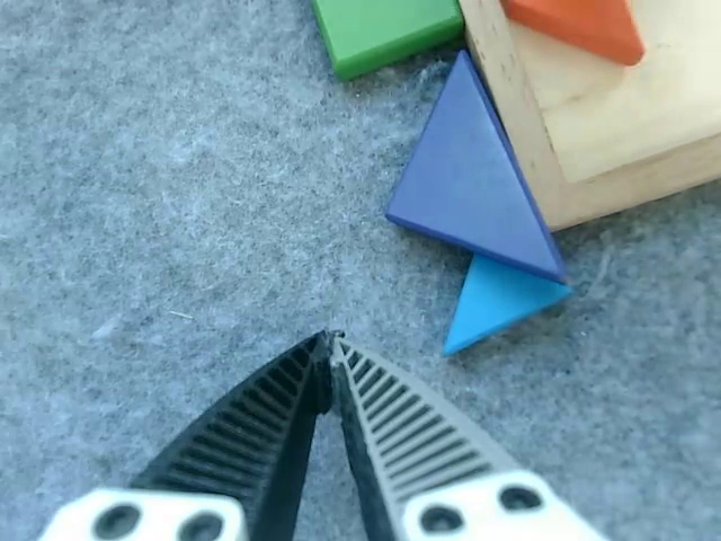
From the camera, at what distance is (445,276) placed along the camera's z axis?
0.438ft

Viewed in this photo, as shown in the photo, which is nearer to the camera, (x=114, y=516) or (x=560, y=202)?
(x=114, y=516)

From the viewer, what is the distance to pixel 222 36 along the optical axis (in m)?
0.15

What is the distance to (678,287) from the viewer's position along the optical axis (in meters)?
0.12

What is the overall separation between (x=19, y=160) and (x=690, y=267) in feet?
0.62

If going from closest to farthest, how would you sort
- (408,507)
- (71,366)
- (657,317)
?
(408,507)
(657,317)
(71,366)

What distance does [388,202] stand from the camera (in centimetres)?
13.8

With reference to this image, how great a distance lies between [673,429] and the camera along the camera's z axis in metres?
0.12

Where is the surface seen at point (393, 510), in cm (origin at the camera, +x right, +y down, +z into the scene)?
(0.5, 3.5, 7.4)

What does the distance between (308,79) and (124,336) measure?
3.53 inches

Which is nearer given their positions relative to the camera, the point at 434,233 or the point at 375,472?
the point at 375,472

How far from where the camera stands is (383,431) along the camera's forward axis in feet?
0.30

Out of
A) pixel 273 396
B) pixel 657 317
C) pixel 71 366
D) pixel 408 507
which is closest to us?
pixel 408 507

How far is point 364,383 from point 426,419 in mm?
17

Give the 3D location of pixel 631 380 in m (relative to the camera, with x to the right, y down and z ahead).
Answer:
(0.066, 0.027, 0.124)

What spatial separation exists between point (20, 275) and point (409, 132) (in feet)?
0.40

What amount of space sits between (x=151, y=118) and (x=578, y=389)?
0.14m

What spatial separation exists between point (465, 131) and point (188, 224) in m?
0.08

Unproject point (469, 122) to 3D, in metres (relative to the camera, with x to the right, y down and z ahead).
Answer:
(0.026, -0.036, 0.124)

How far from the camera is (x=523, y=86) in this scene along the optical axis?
12.5cm

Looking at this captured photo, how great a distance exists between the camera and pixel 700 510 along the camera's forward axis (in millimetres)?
119

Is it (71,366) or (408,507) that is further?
(71,366)

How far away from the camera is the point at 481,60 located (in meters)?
0.13
